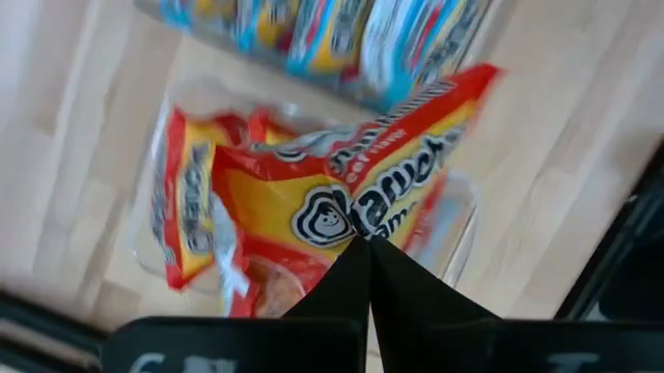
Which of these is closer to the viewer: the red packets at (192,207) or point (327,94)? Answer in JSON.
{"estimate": "red packets at (192,207)"}
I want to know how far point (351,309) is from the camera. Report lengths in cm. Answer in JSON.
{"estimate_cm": 6.1}
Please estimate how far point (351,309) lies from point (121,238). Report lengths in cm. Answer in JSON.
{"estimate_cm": 38.3}
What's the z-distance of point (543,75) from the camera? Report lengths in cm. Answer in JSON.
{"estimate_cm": 31.9}
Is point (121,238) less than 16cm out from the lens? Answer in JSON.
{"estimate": false}
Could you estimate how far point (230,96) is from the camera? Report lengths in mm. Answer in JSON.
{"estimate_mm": 335}
